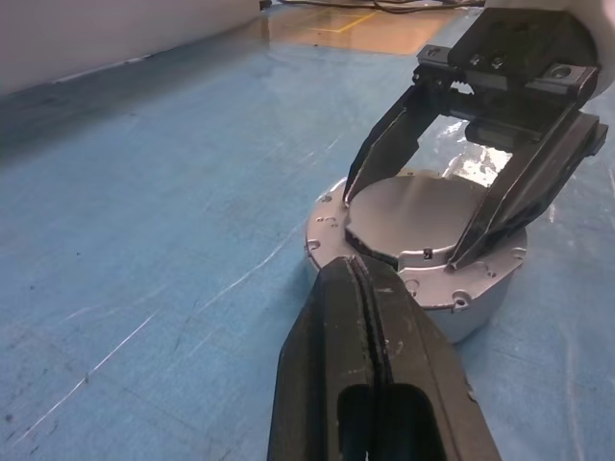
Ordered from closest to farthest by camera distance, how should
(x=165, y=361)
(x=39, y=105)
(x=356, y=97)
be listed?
1. (x=165, y=361)
2. (x=356, y=97)
3. (x=39, y=105)

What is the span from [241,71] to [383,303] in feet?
1.61

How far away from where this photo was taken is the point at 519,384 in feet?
0.47

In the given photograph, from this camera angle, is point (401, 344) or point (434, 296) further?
point (434, 296)

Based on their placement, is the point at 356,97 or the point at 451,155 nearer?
the point at 451,155

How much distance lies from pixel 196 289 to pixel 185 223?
59 mm

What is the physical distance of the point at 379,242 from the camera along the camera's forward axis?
152 millimetres

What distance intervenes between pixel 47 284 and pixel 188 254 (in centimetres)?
7.3

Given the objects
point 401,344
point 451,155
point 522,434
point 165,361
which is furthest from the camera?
point 451,155

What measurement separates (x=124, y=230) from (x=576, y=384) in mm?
241

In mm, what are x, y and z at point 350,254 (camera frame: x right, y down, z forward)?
(18, 9, 159)

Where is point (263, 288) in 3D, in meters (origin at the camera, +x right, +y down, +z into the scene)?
(-0.022, 0.029, 0.192)

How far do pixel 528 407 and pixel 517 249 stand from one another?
0.06 metres

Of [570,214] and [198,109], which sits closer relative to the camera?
[570,214]

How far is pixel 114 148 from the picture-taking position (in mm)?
329

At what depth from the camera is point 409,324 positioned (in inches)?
2.72

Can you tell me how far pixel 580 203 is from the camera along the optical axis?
239mm

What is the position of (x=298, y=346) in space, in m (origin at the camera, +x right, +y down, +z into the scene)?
(-0.001, 0.020, 0.068)

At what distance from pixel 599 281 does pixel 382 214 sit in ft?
0.39

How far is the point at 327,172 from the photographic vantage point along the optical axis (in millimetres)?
279

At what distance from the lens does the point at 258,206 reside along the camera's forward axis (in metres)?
0.25

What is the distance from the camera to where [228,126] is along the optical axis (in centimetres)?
35.2

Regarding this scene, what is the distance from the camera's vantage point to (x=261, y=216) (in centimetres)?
24.0
